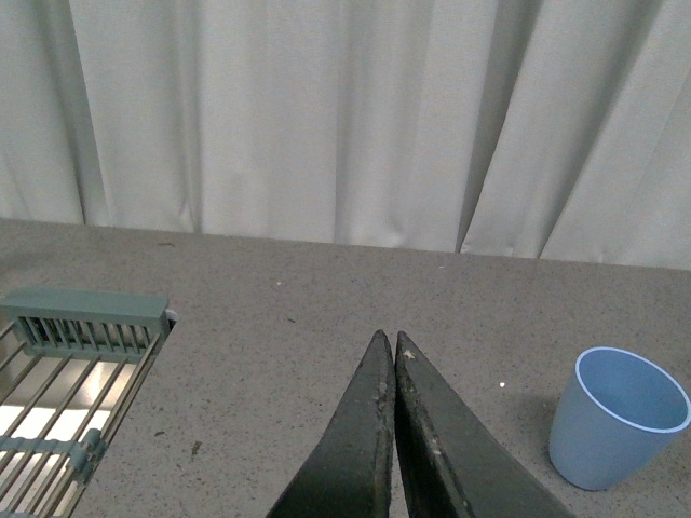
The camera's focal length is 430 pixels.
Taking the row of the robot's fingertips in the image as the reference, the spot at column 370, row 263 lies above it.
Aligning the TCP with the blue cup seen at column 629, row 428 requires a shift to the right.
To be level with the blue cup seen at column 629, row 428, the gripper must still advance 121 mm.
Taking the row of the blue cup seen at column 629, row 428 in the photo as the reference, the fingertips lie above it.
